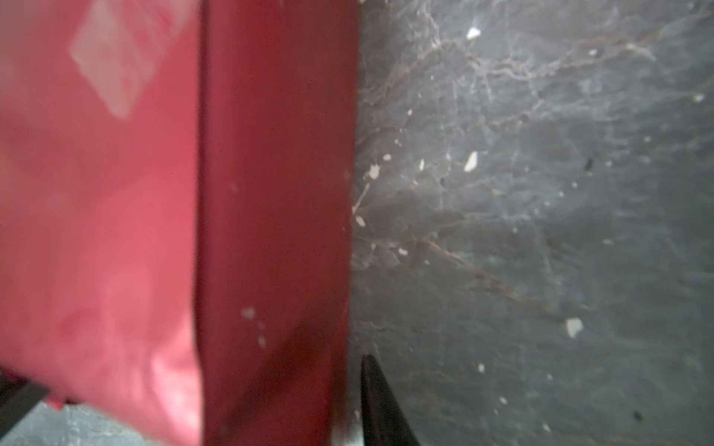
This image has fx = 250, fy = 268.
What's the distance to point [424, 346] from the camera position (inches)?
3.9 in
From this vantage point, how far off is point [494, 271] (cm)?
9.1 cm
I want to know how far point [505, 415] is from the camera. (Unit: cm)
9.0 cm
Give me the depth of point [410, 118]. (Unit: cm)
10.1 cm
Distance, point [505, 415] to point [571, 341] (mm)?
33 mm
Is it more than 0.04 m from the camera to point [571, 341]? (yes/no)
Yes
